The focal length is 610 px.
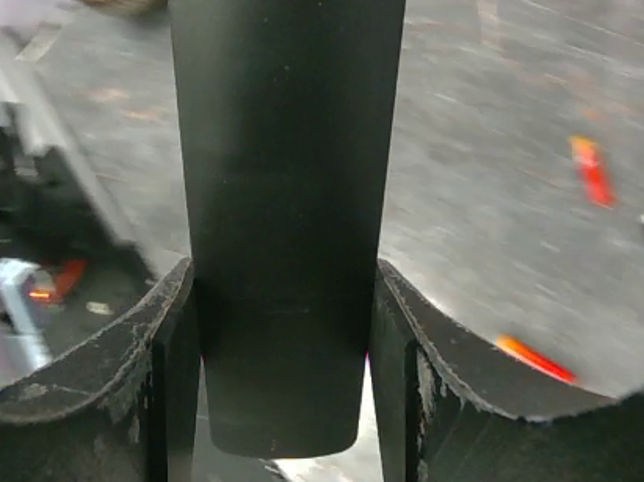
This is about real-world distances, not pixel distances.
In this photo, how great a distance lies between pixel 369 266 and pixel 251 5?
0.056 m

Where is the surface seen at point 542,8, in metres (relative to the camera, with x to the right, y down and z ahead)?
(0.150, -0.158, 0.410)

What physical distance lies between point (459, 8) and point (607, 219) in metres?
0.183

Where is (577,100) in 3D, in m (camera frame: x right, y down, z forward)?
(0.160, -0.088, 0.385)

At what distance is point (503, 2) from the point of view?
16.60 inches

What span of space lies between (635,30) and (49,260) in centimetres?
45.5

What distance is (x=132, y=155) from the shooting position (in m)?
0.524

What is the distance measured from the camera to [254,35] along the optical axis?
0.308 ft

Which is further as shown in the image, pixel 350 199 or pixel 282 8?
pixel 350 199

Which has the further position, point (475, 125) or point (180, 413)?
point (475, 125)

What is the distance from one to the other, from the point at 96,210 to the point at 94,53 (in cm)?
17.3

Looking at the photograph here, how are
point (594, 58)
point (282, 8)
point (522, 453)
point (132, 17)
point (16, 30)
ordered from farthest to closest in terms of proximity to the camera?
point (16, 30), point (132, 17), point (594, 58), point (282, 8), point (522, 453)

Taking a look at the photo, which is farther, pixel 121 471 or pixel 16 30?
pixel 16 30

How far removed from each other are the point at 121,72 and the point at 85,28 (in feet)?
0.283

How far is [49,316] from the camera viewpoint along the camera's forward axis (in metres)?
0.505

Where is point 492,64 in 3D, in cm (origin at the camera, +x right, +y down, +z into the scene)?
(11.6, -12.0, 41.3)

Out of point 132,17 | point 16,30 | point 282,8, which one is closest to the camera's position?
point 282,8

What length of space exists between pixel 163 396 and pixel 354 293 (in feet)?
0.169

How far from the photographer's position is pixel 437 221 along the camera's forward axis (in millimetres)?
401

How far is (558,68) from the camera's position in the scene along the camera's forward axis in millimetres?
395

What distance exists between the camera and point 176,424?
3.80 inches

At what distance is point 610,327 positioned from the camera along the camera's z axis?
347mm

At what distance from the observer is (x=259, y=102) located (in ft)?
0.330
